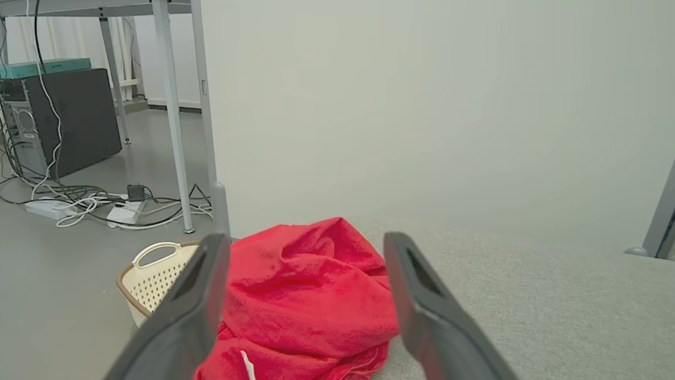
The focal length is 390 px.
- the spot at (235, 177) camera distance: 1030 mm
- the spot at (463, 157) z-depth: 823 mm
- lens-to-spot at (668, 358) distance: 301 mm
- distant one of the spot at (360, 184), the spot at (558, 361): the spot at (360, 184)
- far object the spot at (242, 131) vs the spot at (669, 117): the spot at (242, 131)
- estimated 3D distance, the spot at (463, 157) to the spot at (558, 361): 567 mm
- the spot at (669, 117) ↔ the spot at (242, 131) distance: 855 mm
